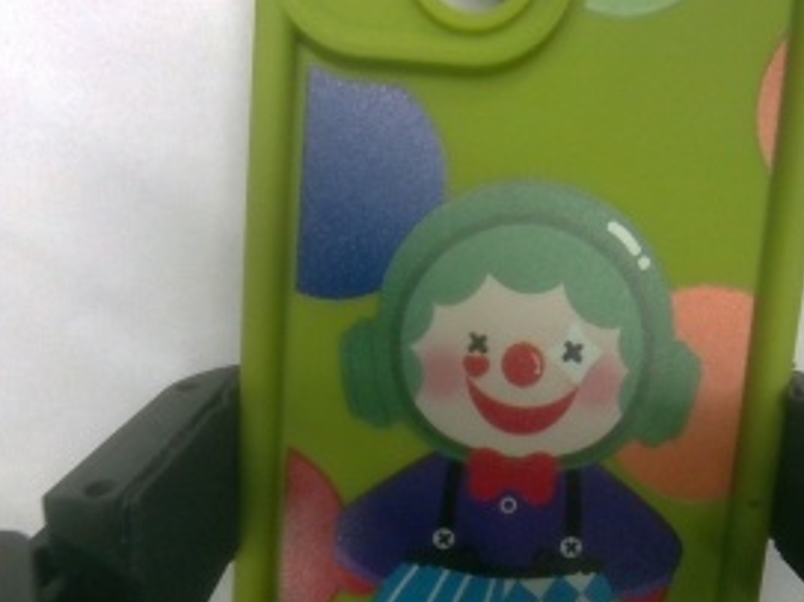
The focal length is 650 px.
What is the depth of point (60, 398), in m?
0.102
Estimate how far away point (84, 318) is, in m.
0.100
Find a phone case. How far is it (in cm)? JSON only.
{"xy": [535, 158], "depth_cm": 7.6}
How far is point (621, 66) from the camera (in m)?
0.075
